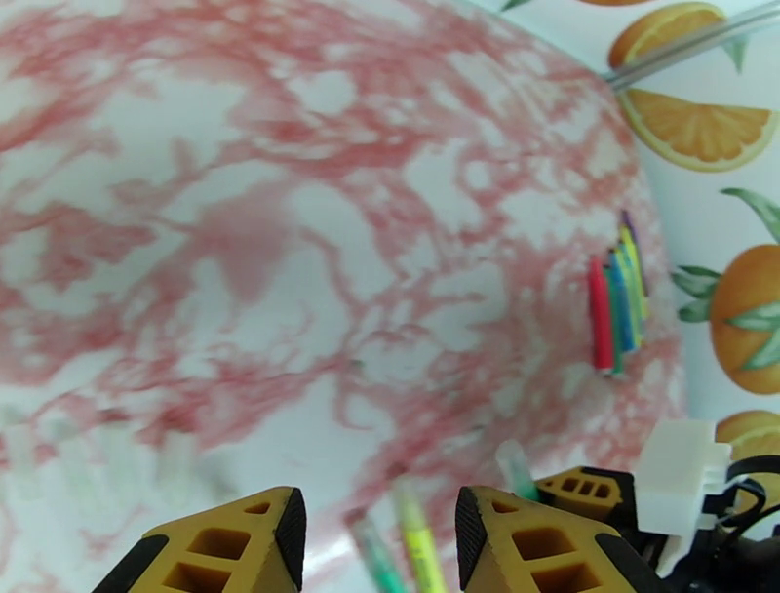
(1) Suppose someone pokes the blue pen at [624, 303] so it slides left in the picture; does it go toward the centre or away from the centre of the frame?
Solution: toward the centre
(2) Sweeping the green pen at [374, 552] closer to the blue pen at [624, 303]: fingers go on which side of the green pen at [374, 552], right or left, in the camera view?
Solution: left
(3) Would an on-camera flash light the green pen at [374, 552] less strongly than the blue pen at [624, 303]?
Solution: no
